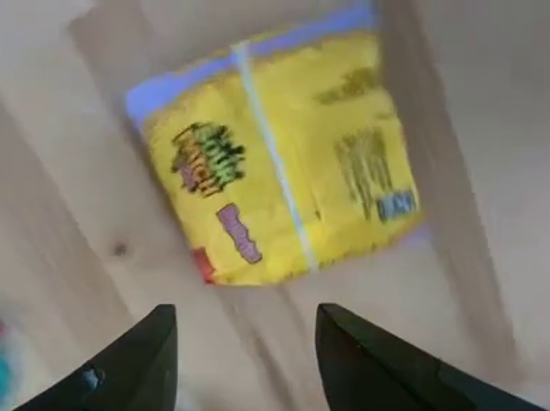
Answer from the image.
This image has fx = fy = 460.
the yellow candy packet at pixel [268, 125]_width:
78 mm
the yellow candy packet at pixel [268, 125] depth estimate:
146 mm
